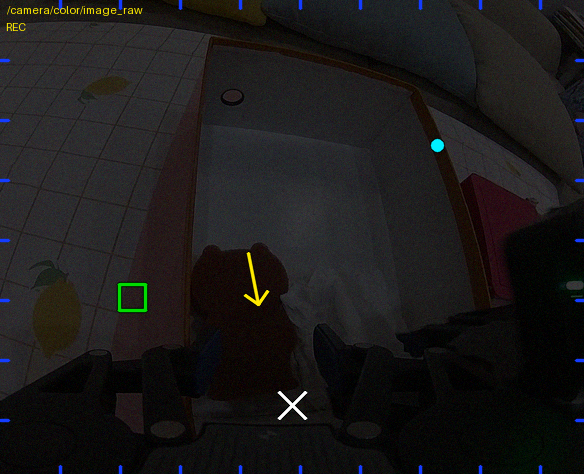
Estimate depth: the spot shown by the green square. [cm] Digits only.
25.0
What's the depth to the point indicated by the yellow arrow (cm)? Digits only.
24.2
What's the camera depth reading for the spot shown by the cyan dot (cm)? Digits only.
28.4
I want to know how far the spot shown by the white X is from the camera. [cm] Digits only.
24.8
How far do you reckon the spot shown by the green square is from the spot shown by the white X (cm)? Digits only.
15.9
